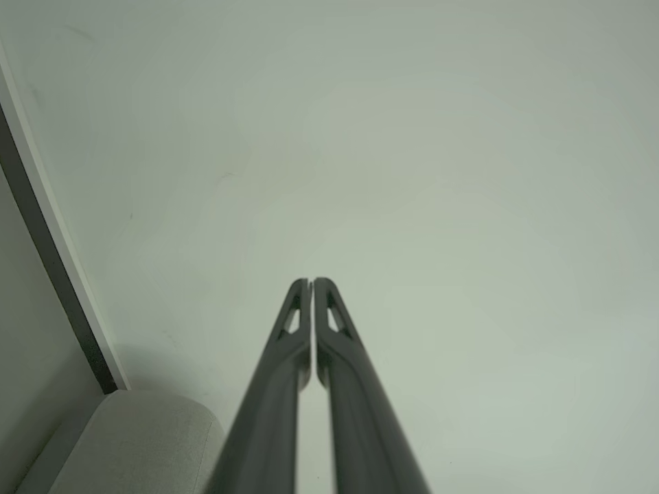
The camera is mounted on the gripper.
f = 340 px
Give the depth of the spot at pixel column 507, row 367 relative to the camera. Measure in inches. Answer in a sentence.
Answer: Seen from the camera, the spot at pixel column 507, row 367 lies at a depth of 31.3 in.
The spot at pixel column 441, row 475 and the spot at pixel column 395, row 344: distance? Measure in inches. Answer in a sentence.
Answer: The 3D distance between the spot at pixel column 441, row 475 and the spot at pixel column 395, row 344 comes to 23.2 in.
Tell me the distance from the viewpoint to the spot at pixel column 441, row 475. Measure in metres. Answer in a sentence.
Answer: The spot at pixel column 441, row 475 has a depth from the camera of 1.011 m.
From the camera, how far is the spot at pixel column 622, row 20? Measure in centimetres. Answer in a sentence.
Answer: The camera is separated from the spot at pixel column 622, row 20 by 48.5 cm.
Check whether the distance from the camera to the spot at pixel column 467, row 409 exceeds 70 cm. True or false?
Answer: true
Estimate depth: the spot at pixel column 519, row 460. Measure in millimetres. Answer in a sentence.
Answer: Seen from the camera, the spot at pixel column 519, row 460 lies at a depth of 985 mm.
